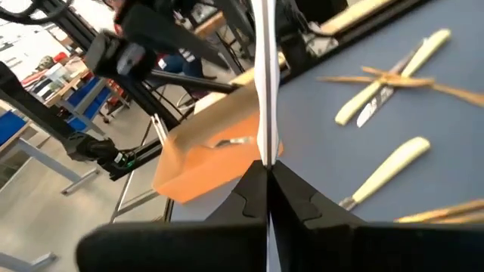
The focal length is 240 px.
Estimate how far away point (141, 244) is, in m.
0.035
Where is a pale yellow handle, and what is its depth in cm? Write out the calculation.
Pixel: (416, 146)
Edge pixels: (352, 197), (425, 139)
Apparent size = sqrt((425 - 352)**2 + (197 - 139)**2) = 93 px
True size ~ 10.9 cm
Depth = focal length * true size / apparent size = 240 * 10.9 / 93 = 28.1 cm
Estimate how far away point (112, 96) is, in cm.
443.4
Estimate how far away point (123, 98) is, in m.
4.533
